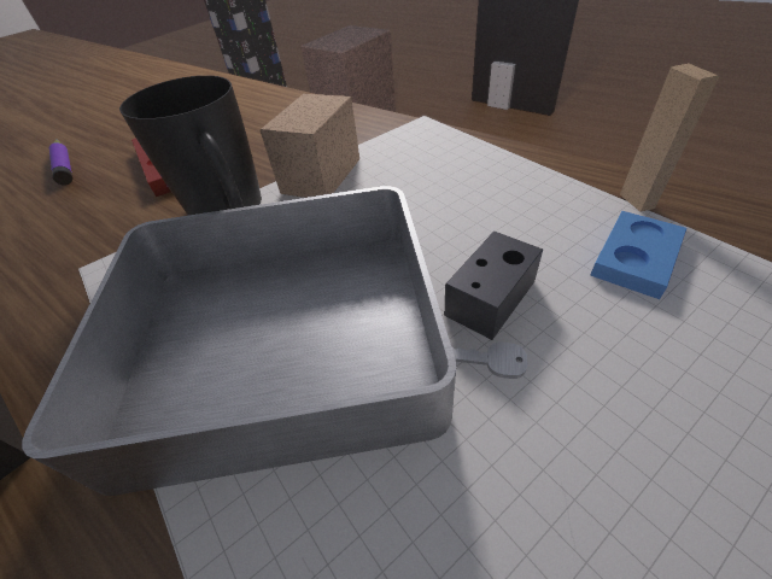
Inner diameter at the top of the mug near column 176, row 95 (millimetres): 81 millimeters
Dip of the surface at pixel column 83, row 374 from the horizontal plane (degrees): 90 degrees
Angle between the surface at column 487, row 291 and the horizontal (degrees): 0 degrees
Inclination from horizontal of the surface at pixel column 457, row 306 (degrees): 90 degrees
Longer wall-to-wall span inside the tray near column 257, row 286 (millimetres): 185 millimeters
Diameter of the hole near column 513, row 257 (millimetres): 14 millimeters
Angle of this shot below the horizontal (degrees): 46 degrees
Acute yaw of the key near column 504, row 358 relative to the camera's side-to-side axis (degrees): 11 degrees
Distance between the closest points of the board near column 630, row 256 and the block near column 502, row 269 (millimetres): 39 millimeters
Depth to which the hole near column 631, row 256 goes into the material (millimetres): 6 millimeters
